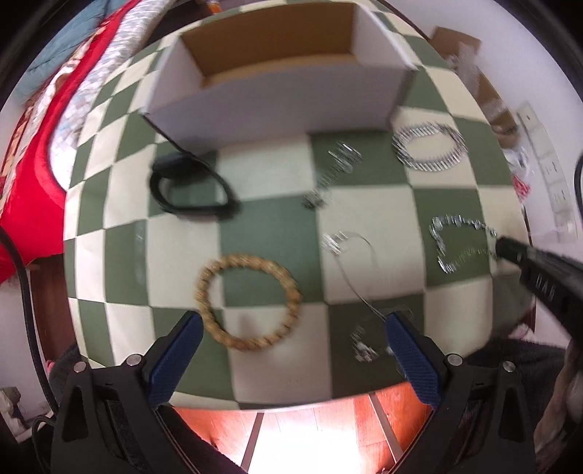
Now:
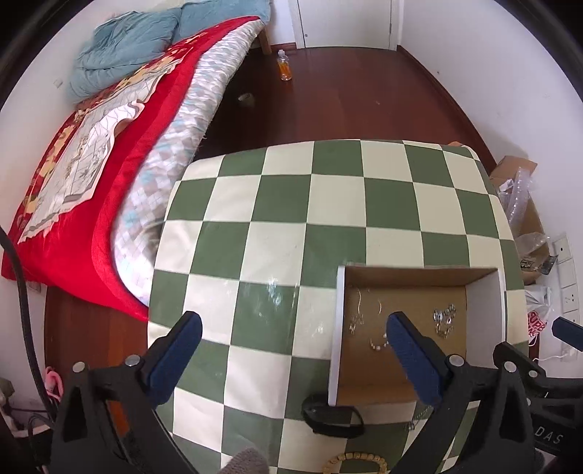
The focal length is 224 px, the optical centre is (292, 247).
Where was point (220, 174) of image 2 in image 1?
[129, 66]
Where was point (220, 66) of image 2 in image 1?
[144, 13]
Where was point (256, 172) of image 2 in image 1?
[154, 51]
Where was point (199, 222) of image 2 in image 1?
[109, 99]
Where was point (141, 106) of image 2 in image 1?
[77, 62]
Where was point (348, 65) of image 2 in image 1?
out of view
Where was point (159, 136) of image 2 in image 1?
[89, 71]
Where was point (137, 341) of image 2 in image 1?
hidden
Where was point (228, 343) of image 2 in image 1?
[112, 163]
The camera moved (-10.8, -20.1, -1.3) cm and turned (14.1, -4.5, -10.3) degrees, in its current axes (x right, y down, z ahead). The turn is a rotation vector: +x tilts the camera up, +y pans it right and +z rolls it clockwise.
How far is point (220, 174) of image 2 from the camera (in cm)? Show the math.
In image 1: (129, 66)
Lens distortion: too large to triangulate
Estimated depth ~ 34.0 cm
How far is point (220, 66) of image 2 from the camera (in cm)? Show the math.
In image 1: (144, 13)
Lens distortion: too large to triangulate
Estimated depth ~ 56.7 cm
